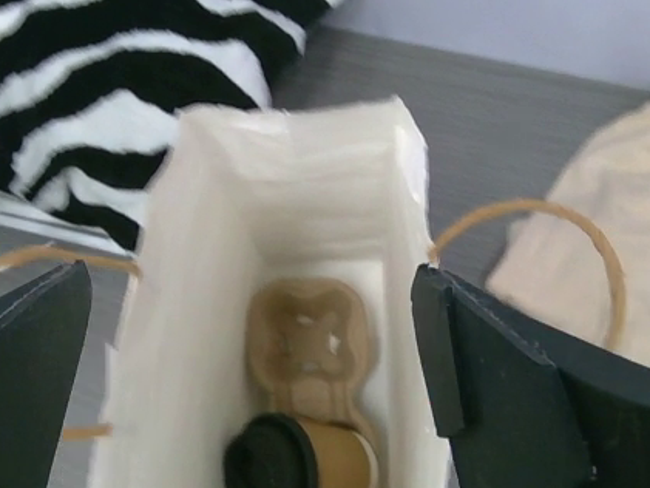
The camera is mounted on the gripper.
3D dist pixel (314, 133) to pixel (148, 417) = 175 millimetres
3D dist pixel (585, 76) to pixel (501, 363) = 611 millimetres
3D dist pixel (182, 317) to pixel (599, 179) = 423 millimetres
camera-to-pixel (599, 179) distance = 586 millimetres
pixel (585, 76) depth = 635 millimetres
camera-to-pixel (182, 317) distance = 355 millimetres
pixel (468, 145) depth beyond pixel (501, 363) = 522 millimetres
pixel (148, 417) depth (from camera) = 312 millimetres
